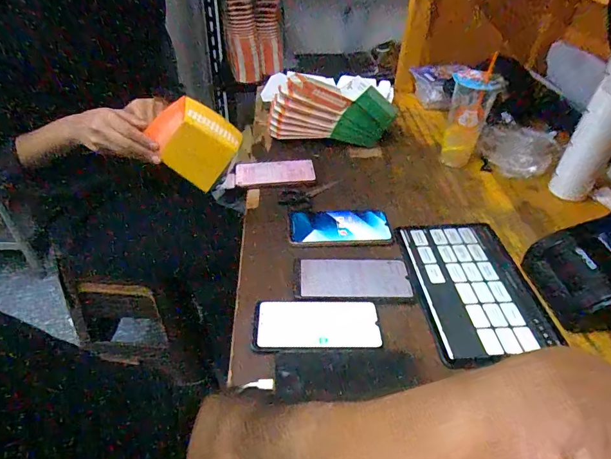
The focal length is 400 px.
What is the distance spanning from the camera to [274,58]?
1.683 metres

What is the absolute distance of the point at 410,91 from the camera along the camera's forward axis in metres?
1.025

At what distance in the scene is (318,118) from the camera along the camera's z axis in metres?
0.820

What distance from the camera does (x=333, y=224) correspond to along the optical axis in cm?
65.9

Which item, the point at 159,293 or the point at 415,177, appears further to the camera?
the point at 415,177

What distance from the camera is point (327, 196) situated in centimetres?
74.5

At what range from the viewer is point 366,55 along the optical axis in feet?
5.620

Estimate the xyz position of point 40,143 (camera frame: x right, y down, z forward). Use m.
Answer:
(-0.406, -0.132, 0.590)

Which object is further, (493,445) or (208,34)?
(208,34)

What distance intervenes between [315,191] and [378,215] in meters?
0.132

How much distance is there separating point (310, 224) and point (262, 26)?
45.49 inches

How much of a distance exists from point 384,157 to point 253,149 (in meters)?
0.289

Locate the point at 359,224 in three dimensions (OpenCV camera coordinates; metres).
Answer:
(0.090, -0.009, 0.660)

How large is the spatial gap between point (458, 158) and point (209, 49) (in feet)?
3.822

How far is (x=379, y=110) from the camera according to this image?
823 mm

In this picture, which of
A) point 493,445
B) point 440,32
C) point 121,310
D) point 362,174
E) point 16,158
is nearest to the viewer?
point 493,445

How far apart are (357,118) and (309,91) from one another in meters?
0.116

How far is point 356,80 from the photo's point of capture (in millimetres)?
842

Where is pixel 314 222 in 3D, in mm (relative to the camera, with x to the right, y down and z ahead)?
(15, -12, 662)

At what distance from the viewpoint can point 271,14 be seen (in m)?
1.439

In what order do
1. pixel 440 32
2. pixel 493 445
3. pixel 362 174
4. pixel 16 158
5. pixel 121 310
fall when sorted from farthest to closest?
pixel 440 32 → pixel 362 174 → pixel 16 158 → pixel 121 310 → pixel 493 445

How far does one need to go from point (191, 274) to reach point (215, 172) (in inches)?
6.32

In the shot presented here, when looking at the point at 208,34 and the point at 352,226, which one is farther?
the point at 208,34
